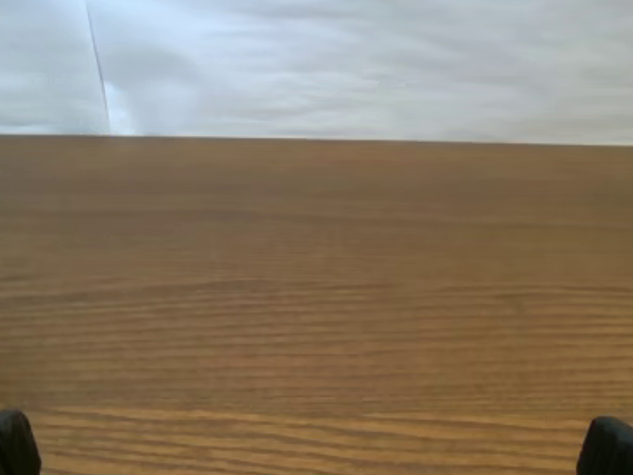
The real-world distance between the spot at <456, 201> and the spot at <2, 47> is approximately 47.8 centimeters.
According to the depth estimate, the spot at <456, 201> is 51.1 centimeters from the camera.
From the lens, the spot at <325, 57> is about 57.6 centimeters away.
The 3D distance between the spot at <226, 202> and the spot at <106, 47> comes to 22.2 centimeters.
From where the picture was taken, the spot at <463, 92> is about 59.3 centimeters away.
